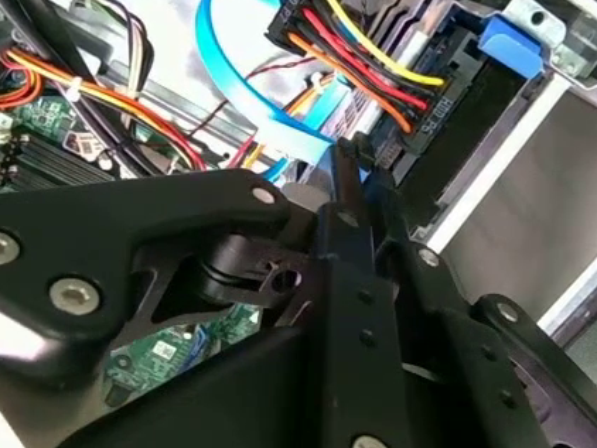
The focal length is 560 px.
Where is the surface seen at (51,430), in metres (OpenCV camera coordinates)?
(-0.029, 0.024, 0.066)

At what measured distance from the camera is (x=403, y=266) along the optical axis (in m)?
0.121

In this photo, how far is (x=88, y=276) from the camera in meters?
0.074

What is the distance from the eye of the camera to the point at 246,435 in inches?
2.73

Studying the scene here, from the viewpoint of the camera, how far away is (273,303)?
0.116 metres

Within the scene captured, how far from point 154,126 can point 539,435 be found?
0.621ft

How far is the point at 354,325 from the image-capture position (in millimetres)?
85

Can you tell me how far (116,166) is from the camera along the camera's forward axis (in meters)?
0.310

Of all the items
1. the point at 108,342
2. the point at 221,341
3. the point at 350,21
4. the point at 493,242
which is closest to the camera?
the point at 108,342

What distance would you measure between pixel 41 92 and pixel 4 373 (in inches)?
9.28

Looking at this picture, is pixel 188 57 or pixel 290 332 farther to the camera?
pixel 188 57

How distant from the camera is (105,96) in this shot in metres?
0.215

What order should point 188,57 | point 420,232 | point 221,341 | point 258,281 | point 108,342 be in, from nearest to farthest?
point 108,342, point 258,281, point 420,232, point 188,57, point 221,341

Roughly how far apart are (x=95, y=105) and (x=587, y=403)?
208 millimetres

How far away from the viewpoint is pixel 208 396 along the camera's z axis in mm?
72

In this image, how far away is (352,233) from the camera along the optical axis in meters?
0.117

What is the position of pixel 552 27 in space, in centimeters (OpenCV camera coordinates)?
(6.6, -5.1, 14.2)

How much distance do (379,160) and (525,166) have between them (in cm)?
13.6

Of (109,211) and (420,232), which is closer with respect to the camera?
(109,211)

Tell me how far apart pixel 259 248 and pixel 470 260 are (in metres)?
0.197

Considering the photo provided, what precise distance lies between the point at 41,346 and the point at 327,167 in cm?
9.3

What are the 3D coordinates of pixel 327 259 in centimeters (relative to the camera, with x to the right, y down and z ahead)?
(0.5, 0.6, 10.1)
